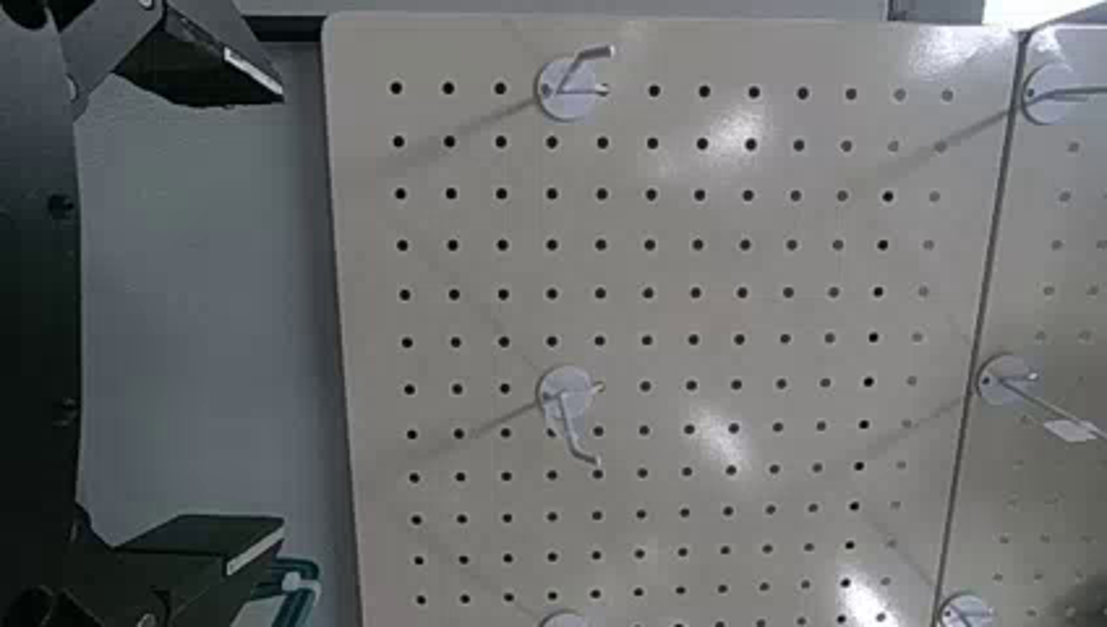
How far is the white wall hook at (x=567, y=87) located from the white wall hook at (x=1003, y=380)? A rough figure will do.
~0.33 m

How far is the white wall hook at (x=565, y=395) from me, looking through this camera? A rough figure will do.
Around 0.35 m.

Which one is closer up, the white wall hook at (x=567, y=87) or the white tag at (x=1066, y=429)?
The white wall hook sits closer.

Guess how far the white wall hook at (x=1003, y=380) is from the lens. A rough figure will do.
The white wall hook at (x=1003, y=380) sits about 0.36 m away.

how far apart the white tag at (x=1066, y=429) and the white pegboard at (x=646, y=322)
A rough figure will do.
My estimate is 0.29 m.

